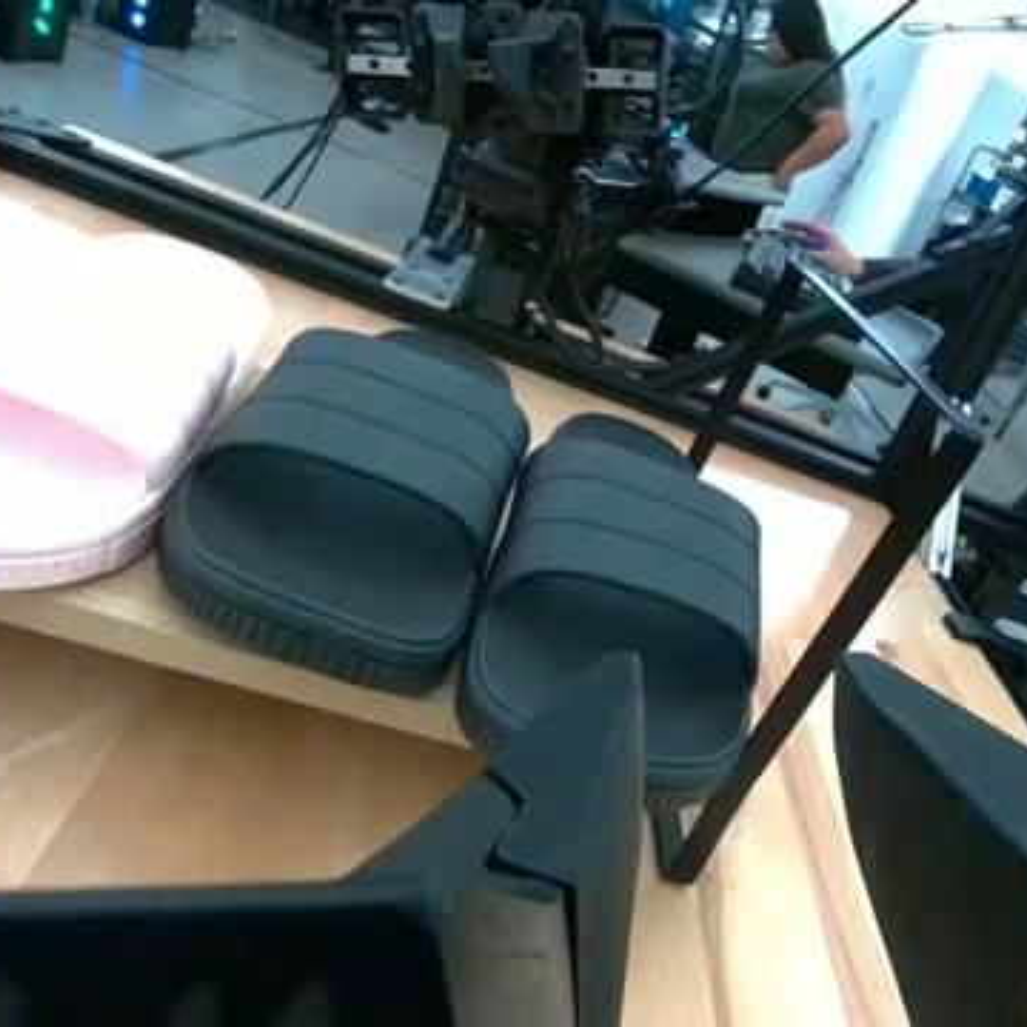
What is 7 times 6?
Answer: 7 times 6 is 42.
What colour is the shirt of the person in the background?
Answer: Dark green
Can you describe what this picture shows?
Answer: A gripper reaches toward a wooden shelf holding slide sandals, with equipment and a person in the background.
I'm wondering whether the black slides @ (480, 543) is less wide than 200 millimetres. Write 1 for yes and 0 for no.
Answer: 1
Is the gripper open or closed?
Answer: The gripper is open, with a gap between its two fingers.
